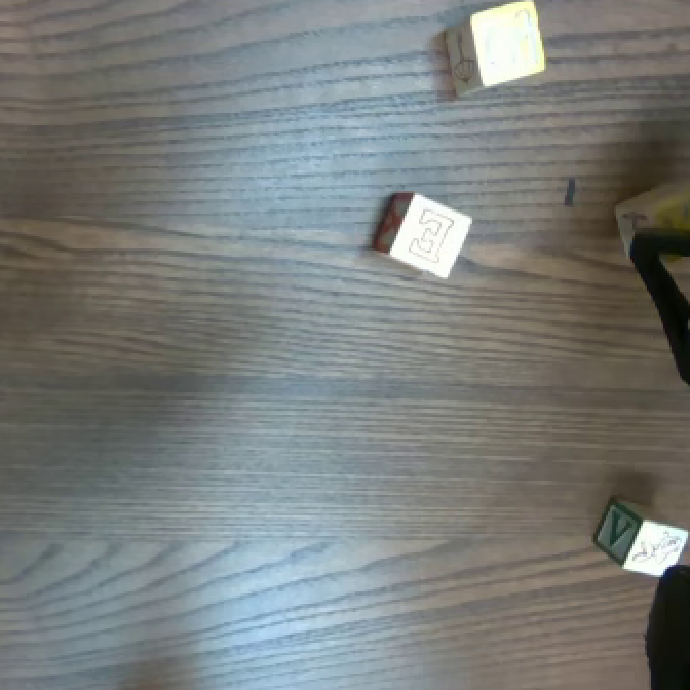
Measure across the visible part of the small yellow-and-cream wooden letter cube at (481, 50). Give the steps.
Actual span ~ 3.8 cm
Edge pixels: (451, 59), (538, 34)
Span in pixels = sqrt((538 - 451)**2 + (59 - 34)**2) = 91 px
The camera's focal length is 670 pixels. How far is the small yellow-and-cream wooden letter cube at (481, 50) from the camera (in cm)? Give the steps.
Depth = focal length * actual span / span in pixels = 670 * 3.8 / 91 = 28.0 cm
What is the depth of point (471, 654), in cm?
39.6
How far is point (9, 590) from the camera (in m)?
0.34
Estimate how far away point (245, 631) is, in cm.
37.1
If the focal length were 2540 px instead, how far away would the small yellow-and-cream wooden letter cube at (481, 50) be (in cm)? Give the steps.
Depth = focal length * actual span / span in pixels = 2540 * 3.8 / 91 = 106.1 cm
